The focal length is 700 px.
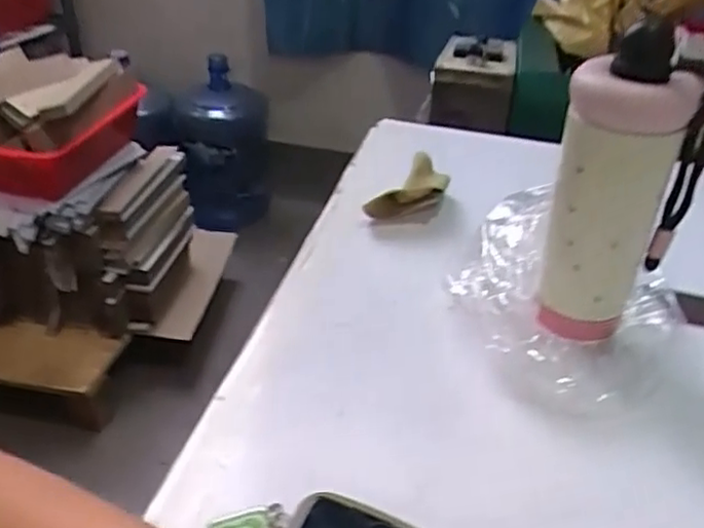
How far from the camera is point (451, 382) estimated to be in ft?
1.620

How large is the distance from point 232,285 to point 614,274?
4.854ft

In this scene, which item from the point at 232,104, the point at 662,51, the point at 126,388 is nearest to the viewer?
the point at 662,51

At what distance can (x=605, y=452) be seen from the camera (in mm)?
471

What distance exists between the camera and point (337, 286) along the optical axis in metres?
0.600

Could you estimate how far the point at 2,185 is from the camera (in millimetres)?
1317

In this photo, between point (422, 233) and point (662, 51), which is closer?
point (662, 51)

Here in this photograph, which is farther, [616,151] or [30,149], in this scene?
[30,149]

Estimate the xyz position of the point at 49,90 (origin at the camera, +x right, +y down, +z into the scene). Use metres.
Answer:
(-0.547, -0.314, 1.256)

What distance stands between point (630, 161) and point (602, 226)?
5.1 centimetres

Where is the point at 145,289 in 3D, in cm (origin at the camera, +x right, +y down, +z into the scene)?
(-43.4, 5.3, 146.5)

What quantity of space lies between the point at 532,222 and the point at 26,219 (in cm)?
108.0

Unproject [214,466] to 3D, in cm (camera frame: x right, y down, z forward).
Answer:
(-8.7, 12.8, 44.0)

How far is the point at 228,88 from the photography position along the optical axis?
77.92 inches

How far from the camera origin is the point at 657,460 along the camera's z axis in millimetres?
485

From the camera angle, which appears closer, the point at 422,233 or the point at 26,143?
the point at 422,233

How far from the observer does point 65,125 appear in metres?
1.250

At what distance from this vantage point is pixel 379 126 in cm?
88.0

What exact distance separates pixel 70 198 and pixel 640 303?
1101 millimetres

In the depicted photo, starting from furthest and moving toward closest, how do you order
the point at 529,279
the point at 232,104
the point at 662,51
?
the point at 232,104 → the point at 529,279 → the point at 662,51

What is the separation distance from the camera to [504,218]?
55.4 cm

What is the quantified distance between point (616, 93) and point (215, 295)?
1.544m

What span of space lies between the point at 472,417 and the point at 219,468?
171 millimetres
